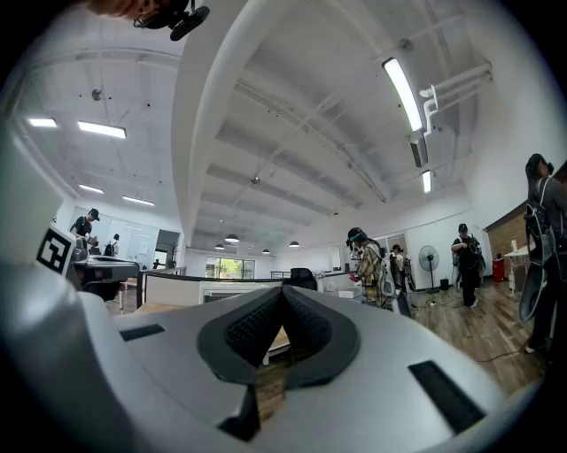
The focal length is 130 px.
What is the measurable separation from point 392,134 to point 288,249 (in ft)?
20.296

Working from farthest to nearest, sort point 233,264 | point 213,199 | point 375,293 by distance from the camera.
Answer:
1. point 233,264
2. point 213,199
3. point 375,293

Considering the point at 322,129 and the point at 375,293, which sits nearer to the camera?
the point at 375,293

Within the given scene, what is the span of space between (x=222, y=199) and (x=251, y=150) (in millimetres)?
2505

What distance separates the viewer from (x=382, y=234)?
415.8cm

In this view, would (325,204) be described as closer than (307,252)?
Yes

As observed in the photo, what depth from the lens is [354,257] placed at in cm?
145.3

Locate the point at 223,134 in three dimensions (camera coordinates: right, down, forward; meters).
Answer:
(-1.202, -1.746, 2.241)

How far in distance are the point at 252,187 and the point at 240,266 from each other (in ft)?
12.914

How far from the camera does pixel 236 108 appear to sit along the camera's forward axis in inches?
69.53

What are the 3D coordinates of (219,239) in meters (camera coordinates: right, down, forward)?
(-3.107, 0.779, 5.999)

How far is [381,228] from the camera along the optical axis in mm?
4220

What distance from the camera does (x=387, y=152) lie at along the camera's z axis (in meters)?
2.341

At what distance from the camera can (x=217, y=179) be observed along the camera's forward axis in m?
3.549

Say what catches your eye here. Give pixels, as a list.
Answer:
- table [276,341]

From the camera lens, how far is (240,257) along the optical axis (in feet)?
19.787

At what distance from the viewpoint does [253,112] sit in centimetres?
187.0

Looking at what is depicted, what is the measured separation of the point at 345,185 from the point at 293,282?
11.290 ft
